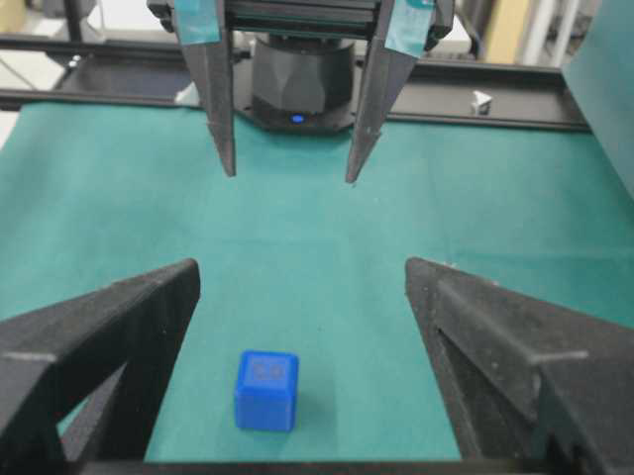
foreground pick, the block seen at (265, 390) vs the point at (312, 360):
The block seen at (265, 390)
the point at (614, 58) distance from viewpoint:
0.73 metres
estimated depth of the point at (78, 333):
0.10 metres
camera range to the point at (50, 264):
0.53 metres
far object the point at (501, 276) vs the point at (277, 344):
The point at (501, 276)
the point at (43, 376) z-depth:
0.08 metres
